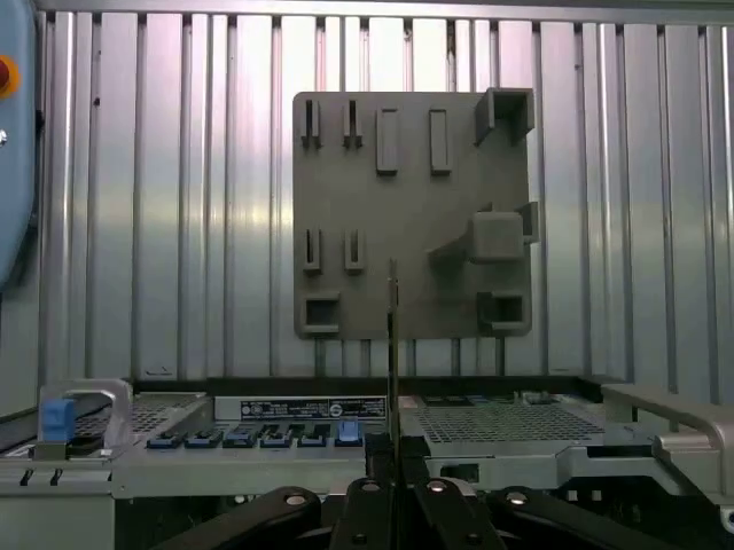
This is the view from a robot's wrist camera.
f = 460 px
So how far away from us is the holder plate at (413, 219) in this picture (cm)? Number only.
39.5
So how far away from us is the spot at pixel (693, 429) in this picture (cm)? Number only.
25.1
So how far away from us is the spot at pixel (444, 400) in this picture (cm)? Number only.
36.2
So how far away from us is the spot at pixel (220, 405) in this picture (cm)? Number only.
37.2
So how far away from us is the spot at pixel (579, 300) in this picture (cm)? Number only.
40.5
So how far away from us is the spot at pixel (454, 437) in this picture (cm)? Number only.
26.3
